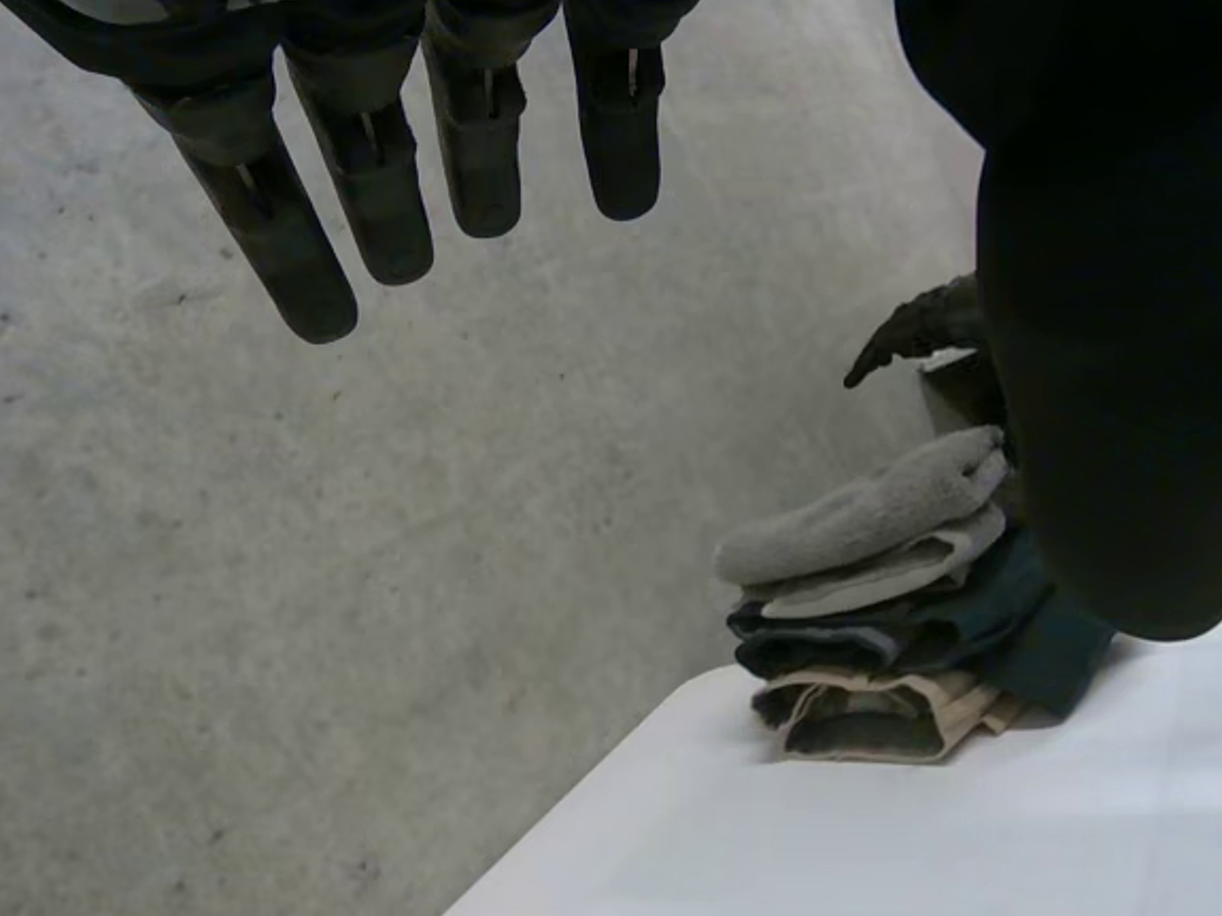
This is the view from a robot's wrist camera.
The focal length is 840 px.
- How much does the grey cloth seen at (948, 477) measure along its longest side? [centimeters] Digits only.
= 22.0
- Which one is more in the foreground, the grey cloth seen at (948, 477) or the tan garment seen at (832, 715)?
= grey cloth
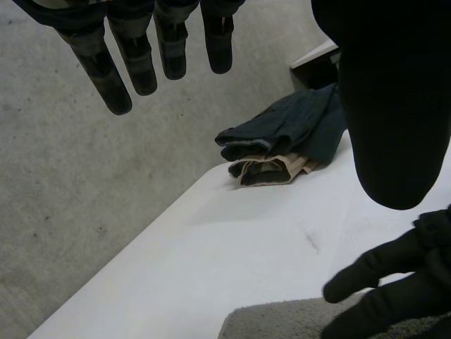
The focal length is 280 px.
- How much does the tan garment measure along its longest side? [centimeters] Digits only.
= 19.0
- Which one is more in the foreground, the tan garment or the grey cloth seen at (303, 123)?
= grey cloth
